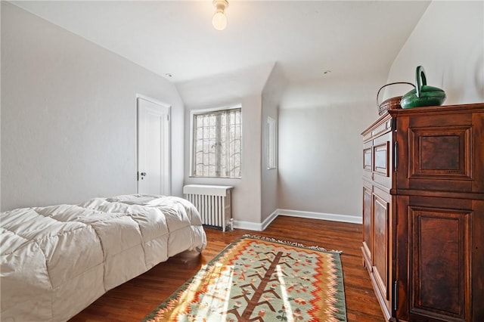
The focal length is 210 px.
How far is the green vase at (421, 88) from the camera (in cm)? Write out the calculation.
Opposite edges: (401, 97), (445, 97)
Physical size ≈ 28.4 cm
Size in pixels = 445 - 401 = 44 px
Depth = focal length · physical size / size in pixels = 210 · 28.4 / 44 = 135.5 cm
